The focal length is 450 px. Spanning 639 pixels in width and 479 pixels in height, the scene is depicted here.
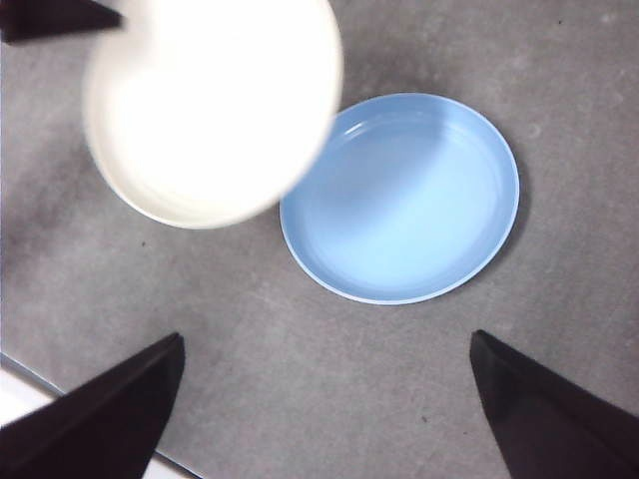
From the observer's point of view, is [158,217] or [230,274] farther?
[230,274]

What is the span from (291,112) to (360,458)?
253 mm

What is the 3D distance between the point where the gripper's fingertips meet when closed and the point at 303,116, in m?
0.224

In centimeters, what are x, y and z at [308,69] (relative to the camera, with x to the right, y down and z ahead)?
(-1.3, -11.6, 30.9)

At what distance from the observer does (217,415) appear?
36.6cm

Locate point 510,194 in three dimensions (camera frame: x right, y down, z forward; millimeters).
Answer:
(144, -35, 356)

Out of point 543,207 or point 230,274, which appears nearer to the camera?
point 543,207

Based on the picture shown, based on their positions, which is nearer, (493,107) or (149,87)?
(149,87)

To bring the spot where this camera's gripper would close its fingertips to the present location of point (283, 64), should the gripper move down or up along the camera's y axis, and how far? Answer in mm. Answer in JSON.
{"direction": "up", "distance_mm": 152}

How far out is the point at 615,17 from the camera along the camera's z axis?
16.63 inches

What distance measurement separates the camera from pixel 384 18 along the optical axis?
50.2 centimetres

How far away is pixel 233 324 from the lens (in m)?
0.395

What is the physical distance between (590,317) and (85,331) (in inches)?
17.12

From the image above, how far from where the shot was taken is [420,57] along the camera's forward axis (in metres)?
0.466

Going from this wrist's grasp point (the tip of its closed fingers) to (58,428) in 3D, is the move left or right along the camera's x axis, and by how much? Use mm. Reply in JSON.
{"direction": "left", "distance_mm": 46}

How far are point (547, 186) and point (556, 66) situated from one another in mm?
128

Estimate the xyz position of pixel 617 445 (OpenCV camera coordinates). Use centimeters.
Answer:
(4.6, 3.3, 7.1)

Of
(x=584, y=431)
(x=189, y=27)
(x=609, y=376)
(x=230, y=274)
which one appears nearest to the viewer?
(x=584, y=431)

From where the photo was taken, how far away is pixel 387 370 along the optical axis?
0.345m

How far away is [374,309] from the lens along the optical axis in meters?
0.369

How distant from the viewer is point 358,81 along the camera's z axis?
476 mm

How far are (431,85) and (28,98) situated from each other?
21.17 inches

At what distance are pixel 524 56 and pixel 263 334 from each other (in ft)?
1.171

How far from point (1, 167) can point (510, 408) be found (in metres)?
0.663

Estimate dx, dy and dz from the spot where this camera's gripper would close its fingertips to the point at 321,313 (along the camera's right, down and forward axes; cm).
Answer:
(-0.6, 3.4, 25.6)

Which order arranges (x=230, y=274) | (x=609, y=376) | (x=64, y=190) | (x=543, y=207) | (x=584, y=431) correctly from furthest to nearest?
(x=64, y=190), (x=230, y=274), (x=543, y=207), (x=609, y=376), (x=584, y=431)

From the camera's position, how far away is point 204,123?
0.338 meters
